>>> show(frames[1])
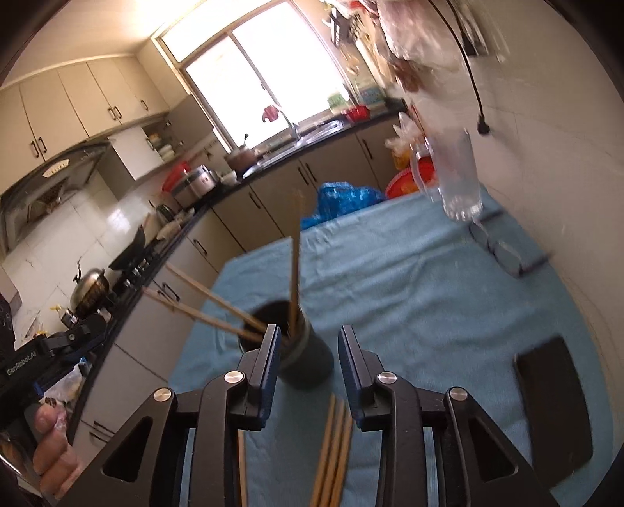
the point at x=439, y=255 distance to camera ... 13.1 in
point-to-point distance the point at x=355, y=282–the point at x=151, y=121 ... 85.0 in
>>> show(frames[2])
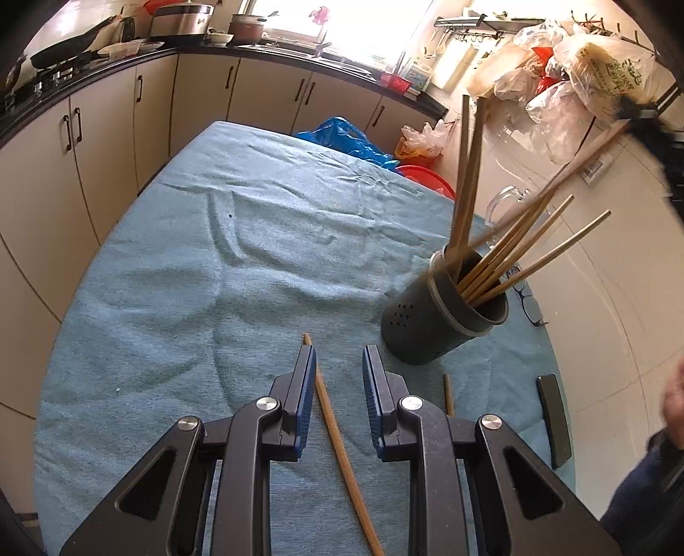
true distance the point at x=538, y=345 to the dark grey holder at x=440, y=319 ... 13.4 in
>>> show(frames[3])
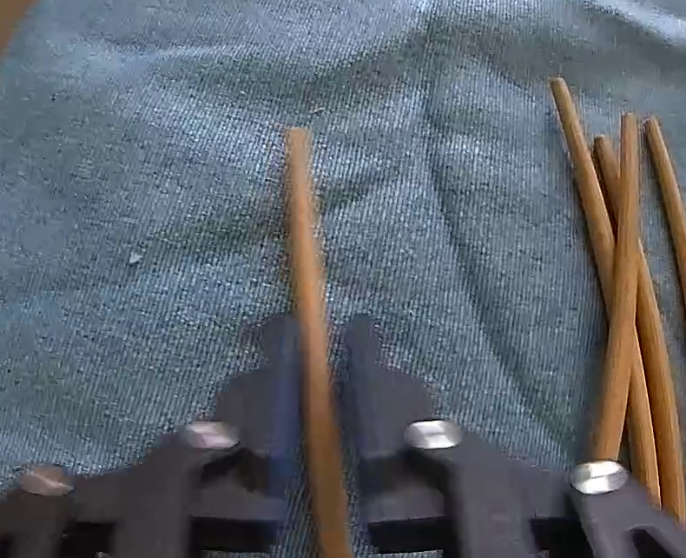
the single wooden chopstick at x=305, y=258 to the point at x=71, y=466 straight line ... 3.2 in
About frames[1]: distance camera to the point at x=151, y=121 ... 55.9 in
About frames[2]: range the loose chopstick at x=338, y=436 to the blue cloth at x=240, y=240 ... 8.1 in
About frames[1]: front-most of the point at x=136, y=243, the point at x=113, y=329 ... the point at x=113, y=329
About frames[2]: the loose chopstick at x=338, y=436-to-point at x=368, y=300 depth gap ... 3.7 in
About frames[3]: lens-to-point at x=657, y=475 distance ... 4.9 in
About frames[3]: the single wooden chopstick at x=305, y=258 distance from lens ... 5.2 in
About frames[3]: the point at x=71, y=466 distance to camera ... 4.7 in
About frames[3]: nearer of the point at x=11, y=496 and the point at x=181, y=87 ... the point at x=11, y=496
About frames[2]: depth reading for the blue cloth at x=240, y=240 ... 10.0 in
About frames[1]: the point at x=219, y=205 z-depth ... 61.9 in
